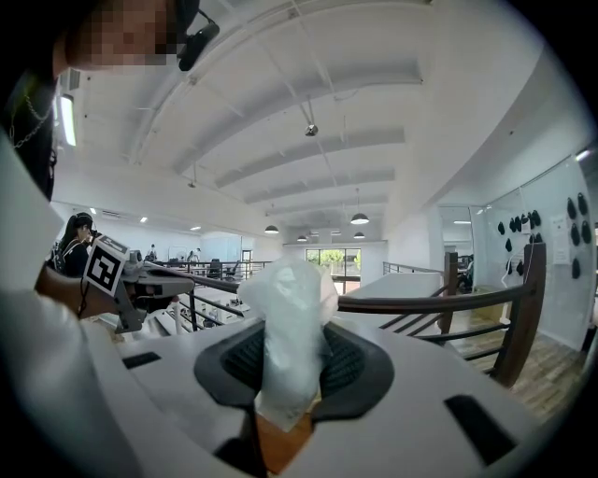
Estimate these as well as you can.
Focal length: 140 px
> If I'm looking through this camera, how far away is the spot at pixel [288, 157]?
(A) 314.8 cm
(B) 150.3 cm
A
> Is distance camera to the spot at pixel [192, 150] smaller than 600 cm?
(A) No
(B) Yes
B
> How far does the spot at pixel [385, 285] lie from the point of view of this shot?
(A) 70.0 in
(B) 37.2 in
A
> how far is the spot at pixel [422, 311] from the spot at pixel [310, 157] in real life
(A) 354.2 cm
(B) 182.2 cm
A
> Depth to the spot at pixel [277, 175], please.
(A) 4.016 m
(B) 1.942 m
A
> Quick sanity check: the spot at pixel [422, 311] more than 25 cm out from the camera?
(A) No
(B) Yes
B
